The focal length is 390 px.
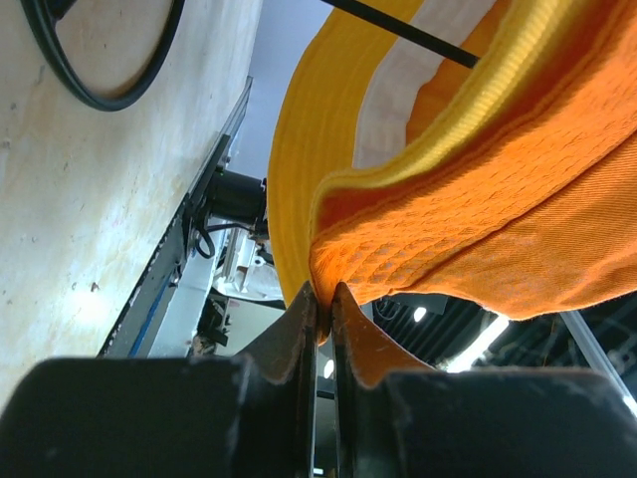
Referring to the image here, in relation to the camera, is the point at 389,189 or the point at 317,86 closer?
the point at 389,189

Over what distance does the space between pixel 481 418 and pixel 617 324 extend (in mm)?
2731

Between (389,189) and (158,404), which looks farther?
(389,189)

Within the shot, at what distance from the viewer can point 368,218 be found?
0.385 ft

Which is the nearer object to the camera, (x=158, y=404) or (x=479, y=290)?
(x=158, y=404)

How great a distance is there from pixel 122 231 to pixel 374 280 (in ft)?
0.526

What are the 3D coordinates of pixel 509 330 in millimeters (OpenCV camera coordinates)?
(1405, 684, 2924)

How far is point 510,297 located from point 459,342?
3.656 m

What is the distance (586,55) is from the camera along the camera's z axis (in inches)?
3.39

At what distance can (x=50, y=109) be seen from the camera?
12.4cm

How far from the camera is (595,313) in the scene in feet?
7.557

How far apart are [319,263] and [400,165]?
0.129 feet

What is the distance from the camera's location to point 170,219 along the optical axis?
350 millimetres

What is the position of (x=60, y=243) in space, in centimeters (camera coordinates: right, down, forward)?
(-10.7, 0.2, 15.6)

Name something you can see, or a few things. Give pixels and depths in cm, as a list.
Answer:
- fabric (323,296): 12.7 cm

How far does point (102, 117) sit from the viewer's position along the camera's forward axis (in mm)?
161

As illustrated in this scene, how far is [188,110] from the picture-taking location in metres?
0.306

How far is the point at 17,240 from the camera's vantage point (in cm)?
12.5
